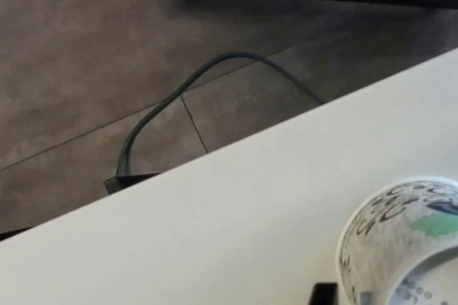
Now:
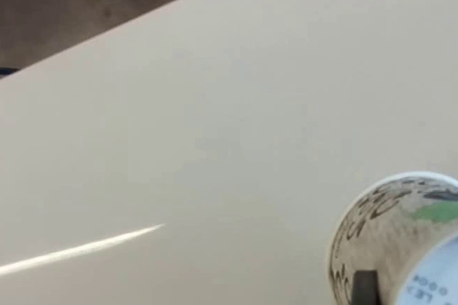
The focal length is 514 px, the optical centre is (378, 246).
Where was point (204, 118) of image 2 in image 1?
out of view
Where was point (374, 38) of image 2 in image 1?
[235, 269]
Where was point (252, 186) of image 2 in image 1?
out of view
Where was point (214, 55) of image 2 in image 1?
out of view
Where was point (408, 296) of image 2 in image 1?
moved
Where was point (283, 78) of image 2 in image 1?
out of view
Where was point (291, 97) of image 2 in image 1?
out of view
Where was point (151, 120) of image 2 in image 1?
out of view
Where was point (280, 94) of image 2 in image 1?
out of view
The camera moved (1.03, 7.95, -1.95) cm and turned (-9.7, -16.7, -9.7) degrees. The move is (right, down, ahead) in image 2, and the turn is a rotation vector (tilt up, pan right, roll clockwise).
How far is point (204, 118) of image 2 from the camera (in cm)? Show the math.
Match in image 1: out of view, so can't triangulate
Depth by eye ≈ 34.1 cm
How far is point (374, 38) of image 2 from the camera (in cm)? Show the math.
Match in image 1: (235, 269)
Lens distortion: small
With the camera's turn undone = (235, 269) rotated by (9.7, 16.7, 9.7) degrees = (393, 171)
Parallax in y = 171 - 38 = 133 px
Pixels from centre = 171 - 246 = -75 px
Depth = (focal length × move down - pixels from centre × move ahead) / parallax = (514 × 7.95 - (-75) × (-1.95)) / 133 = (4086.3 - 146.25) / 133 = 3940.05 / 133 = 29.6 cm
